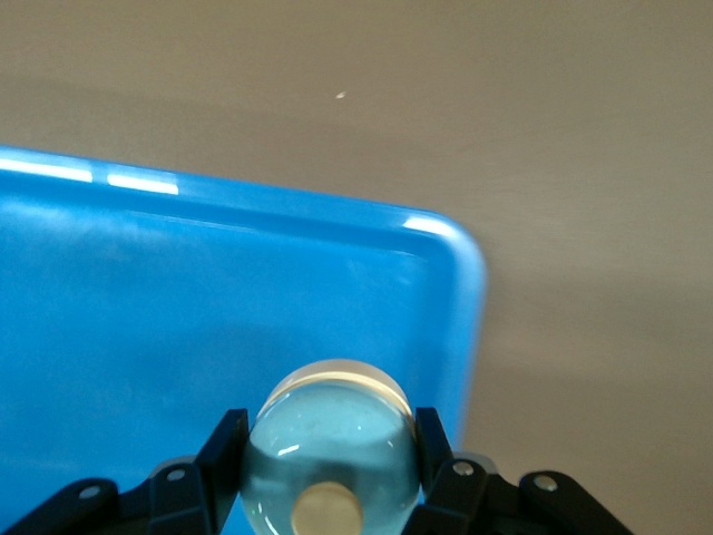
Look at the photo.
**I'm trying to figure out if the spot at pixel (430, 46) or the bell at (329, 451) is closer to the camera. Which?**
bell at (329, 451)

